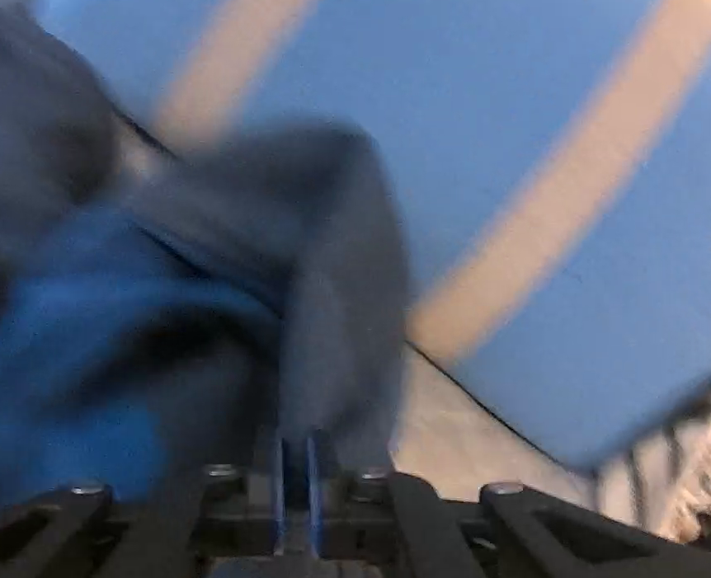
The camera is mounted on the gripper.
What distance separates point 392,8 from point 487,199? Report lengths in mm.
Approx. 128 millimetres.
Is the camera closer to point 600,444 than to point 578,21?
No.
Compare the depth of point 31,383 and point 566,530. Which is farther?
Point 31,383.
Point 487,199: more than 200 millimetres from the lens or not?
Yes.
